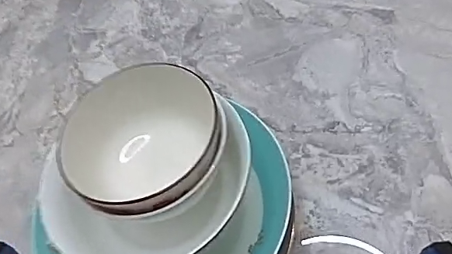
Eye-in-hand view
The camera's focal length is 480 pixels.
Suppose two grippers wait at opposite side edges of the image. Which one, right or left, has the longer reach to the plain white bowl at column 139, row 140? Right
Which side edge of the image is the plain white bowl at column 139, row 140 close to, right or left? Left
